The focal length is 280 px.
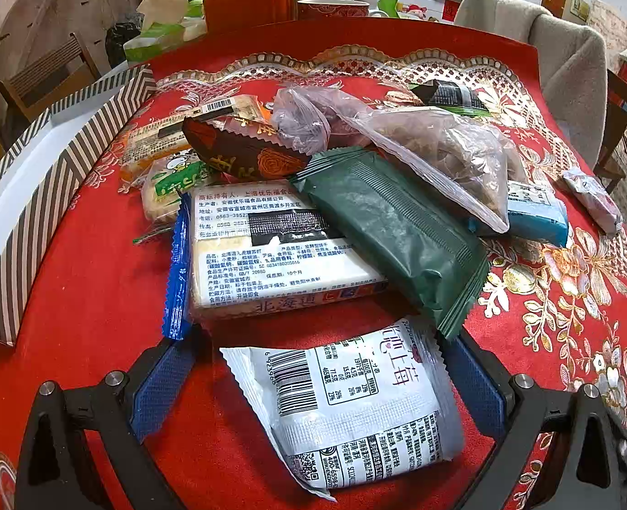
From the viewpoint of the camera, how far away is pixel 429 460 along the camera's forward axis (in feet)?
0.246

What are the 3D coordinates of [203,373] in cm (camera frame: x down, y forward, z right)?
(5.1, 10.7, -4.8)

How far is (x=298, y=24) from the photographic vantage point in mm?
233

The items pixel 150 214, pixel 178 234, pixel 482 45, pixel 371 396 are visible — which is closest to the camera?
pixel 371 396

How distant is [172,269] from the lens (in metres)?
0.098

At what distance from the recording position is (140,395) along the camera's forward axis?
63 millimetres

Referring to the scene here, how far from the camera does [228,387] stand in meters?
0.105

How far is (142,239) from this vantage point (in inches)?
5.54

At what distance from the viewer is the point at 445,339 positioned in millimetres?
95

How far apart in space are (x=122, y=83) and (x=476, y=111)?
408 millimetres

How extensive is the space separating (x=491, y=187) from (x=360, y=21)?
261 millimetres

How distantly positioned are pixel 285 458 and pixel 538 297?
156 millimetres

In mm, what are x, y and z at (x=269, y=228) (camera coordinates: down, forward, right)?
(-11, 111, -17)

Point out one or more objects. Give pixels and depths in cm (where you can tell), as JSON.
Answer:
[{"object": "striped tray", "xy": [44, 185]}, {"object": "white packet", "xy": [359, 408], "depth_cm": 8.2}, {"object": "red tablecloth", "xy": [94, 293], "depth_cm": 12.5}]

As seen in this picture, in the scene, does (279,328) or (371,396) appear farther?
(279,328)

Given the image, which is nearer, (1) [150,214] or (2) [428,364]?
(2) [428,364]

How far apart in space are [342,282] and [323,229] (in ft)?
0.080

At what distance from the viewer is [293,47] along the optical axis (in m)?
0.256
